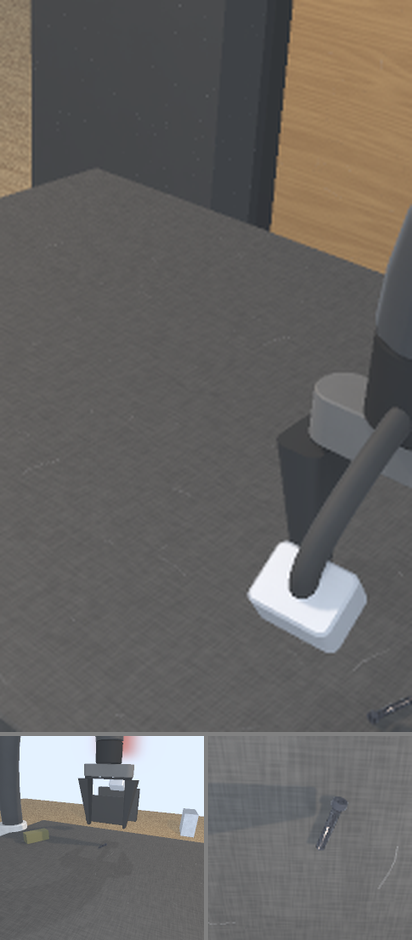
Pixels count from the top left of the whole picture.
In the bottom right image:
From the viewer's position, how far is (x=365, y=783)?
167 millimetres

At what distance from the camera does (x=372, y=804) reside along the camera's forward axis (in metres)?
0.174

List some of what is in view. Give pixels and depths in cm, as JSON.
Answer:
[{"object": "bolt", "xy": [331, 820], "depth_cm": 17.5}]

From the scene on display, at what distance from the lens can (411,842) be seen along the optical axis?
7.38 inches

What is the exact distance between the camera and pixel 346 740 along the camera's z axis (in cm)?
15.4

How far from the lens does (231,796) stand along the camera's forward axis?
0.579ft
